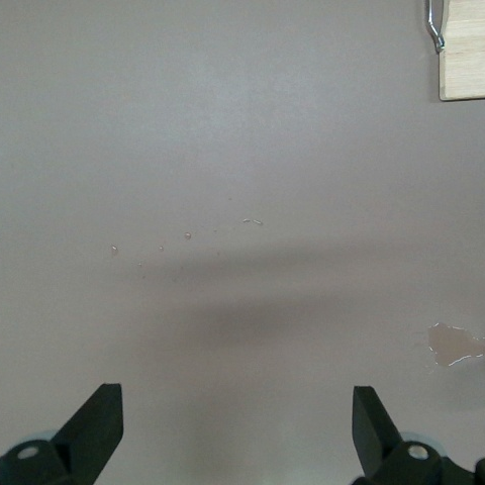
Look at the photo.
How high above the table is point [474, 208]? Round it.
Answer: 0.00 meters
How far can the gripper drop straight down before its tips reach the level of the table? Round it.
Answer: 0.39 meters
